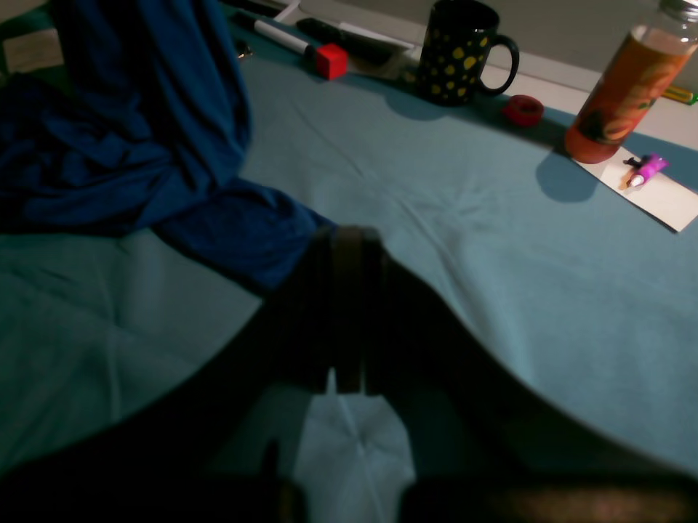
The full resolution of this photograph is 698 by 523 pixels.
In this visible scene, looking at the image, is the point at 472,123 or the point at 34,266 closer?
the point at 34,266

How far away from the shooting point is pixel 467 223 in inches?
16.36

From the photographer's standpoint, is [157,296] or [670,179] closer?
[157,296]

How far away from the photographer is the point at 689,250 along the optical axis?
1.354 ft

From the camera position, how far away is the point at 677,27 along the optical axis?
36.2cm

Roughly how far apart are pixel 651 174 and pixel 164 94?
1.763 ft

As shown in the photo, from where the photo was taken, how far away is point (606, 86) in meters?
0.422

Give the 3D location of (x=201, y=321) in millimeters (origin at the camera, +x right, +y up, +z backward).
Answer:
(-122, -50, -334)

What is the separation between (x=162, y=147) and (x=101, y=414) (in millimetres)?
245

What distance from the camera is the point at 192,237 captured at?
0.378m

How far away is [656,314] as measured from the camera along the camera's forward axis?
367 millimetres

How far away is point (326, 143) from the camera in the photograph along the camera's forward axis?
0.476 metres

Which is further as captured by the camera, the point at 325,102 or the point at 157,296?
the point at 325,102

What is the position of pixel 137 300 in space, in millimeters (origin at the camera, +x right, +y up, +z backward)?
(-179, -33, -340)

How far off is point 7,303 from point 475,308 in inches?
15.61

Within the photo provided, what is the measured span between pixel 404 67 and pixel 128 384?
52.9 centimetres

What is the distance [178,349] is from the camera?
12.54 inches

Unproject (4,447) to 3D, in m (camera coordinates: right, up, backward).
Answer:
(-0.234, -0.126, -0.271)

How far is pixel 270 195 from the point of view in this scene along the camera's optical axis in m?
0.409

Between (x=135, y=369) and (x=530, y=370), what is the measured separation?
314 millimetres

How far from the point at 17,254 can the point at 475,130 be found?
508mm
